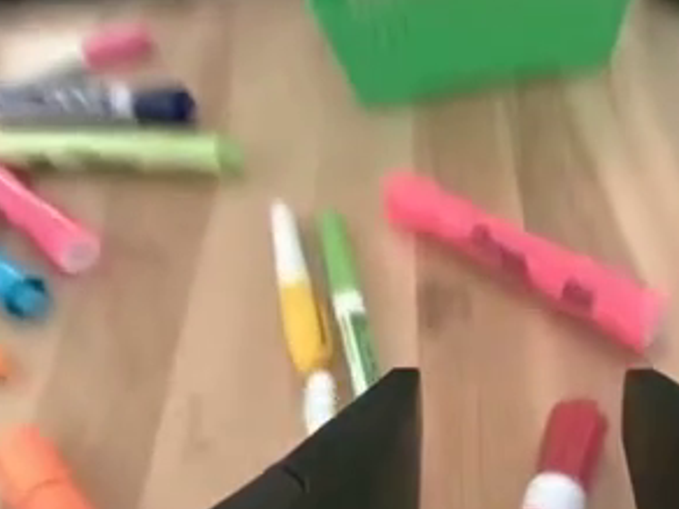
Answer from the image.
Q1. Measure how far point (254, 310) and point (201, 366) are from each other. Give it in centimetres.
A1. 2.9

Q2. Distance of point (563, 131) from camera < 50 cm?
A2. yes

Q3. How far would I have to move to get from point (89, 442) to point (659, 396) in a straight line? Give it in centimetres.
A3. 21.5

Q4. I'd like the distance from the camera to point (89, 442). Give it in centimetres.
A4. 26.1

